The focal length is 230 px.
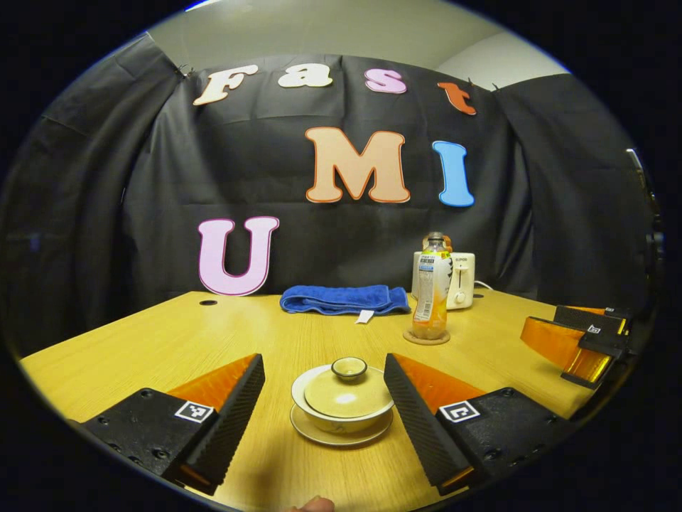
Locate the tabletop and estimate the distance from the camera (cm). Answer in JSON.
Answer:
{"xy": [168, 348], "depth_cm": 25.3}

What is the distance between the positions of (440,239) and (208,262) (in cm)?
68.8

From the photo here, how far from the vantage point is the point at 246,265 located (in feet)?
2.31

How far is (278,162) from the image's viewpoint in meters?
0.68

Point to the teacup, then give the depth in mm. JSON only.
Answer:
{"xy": [343, 405], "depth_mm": 118}

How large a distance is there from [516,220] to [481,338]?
0.60 meters

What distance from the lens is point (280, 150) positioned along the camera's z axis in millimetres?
672

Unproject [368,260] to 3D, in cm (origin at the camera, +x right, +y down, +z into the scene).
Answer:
(8.8, 1.7, 73.0)

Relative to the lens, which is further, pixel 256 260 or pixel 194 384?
pixel 256 260

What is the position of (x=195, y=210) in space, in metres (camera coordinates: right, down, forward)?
(-0.504, -0.184, 0.668)

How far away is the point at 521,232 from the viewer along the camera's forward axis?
2.103 ft

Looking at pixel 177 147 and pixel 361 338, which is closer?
pixel 361 338

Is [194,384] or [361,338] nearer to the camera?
[194,384]

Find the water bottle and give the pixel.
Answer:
(432,289)

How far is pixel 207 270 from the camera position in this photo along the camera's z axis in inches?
26.33

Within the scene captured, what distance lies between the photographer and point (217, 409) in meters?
0.07

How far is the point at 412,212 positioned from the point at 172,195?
859 mm

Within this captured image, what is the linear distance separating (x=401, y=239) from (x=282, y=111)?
0.69 metres

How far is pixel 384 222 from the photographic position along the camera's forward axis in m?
0.71

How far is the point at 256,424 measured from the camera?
5.47 inches
